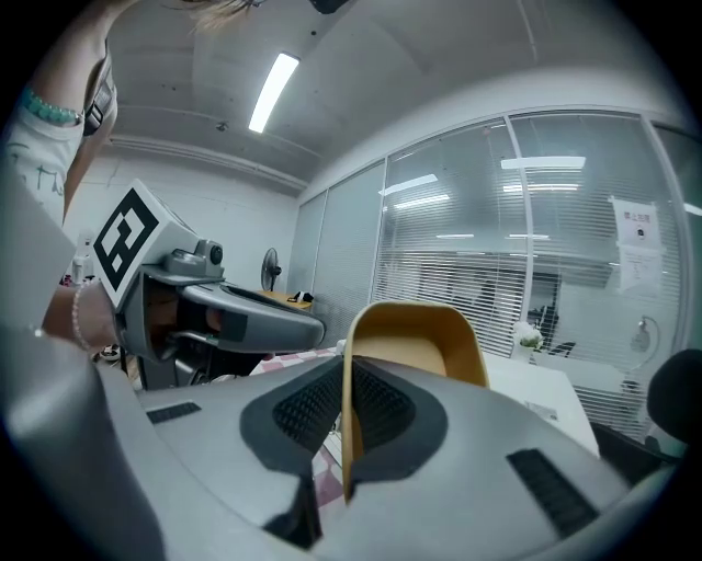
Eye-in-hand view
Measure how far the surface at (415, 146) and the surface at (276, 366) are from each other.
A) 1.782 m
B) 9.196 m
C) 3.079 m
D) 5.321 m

A) 1.782 m

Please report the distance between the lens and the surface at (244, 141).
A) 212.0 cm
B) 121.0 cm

A) 212.0 cm

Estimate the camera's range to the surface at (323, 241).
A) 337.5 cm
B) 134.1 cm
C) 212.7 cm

C) 212.7 cm

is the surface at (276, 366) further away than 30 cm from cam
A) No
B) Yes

B) Yes

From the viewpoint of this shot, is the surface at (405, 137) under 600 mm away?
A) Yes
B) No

B) No

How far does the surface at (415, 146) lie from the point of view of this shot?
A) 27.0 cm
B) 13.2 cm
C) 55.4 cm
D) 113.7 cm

D) 113.7 cm

